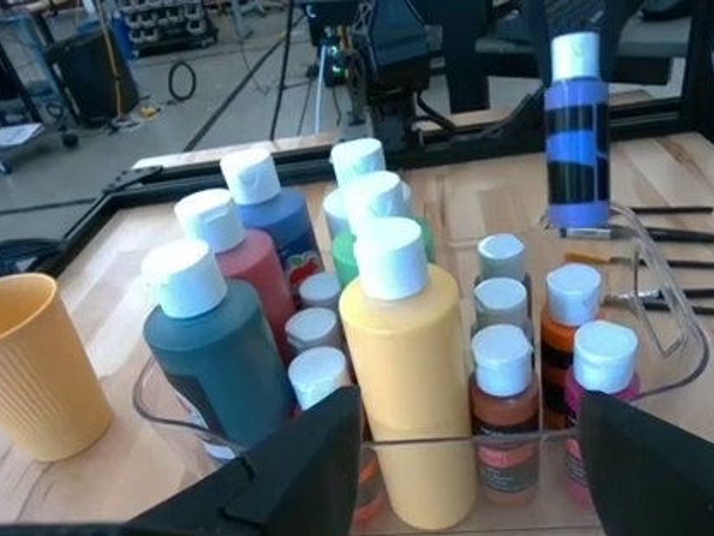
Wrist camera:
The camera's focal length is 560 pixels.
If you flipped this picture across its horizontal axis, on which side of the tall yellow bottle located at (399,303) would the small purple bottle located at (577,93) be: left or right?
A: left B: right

B

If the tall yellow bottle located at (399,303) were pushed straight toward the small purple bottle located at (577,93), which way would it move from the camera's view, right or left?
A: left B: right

B

